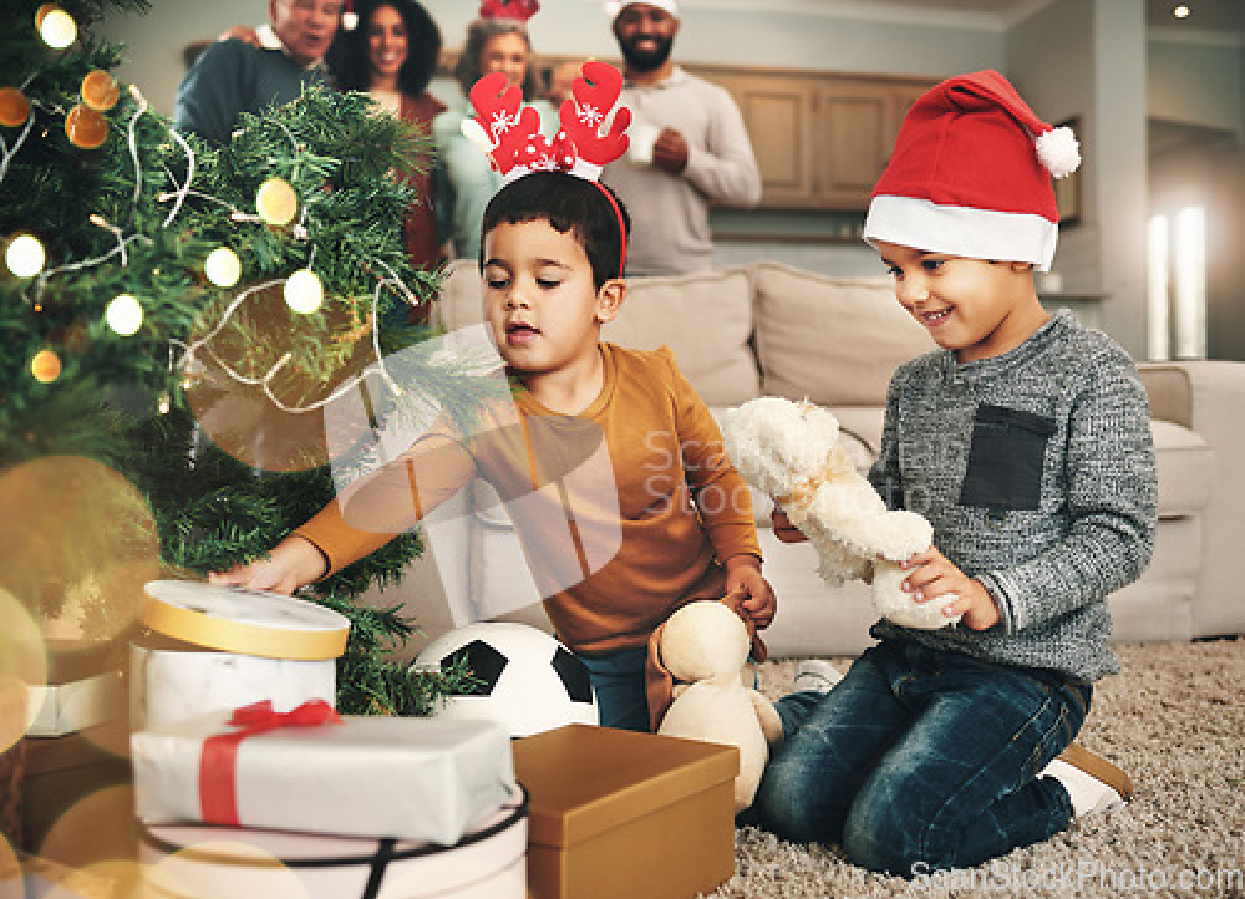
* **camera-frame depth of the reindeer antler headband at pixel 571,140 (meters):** 1.9
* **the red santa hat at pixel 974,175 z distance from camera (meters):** 1.8
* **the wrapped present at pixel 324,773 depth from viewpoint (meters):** 1.3
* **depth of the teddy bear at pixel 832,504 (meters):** 1.7
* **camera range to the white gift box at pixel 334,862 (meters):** 1.3
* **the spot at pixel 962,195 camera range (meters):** 1.8
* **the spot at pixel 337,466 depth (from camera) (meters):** 1.7
